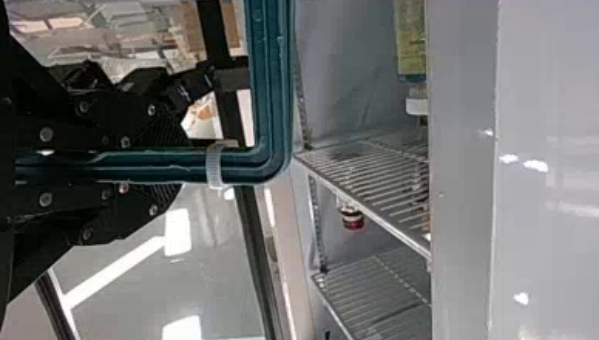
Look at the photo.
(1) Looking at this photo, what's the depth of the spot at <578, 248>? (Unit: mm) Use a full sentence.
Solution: In this image, the depth of the spot at <578, 248> is roughly 144 millimeters.
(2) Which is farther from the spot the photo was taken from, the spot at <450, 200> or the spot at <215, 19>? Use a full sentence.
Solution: Ranking the spot at <450, 200> and the spot at <215, 19> by depth, the farther comes out as the spot at <215, 19>.
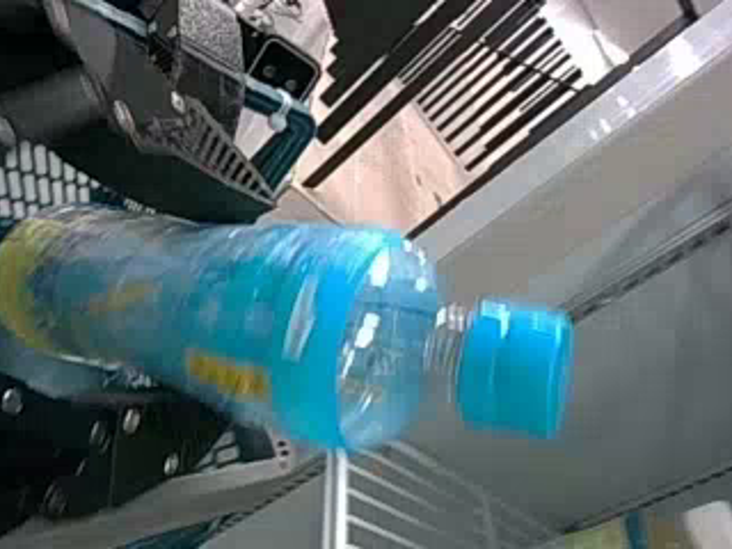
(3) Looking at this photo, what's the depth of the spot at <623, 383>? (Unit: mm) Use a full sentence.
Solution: In this image, the depth of the spot at <623, 383> is roughly 320 millimeters.
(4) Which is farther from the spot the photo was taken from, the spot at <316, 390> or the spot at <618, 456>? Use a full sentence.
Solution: Ranking the spot at <316, 390> and the spot at <618, 456> by depth, the farther comes out as the spot at <618, 456>.
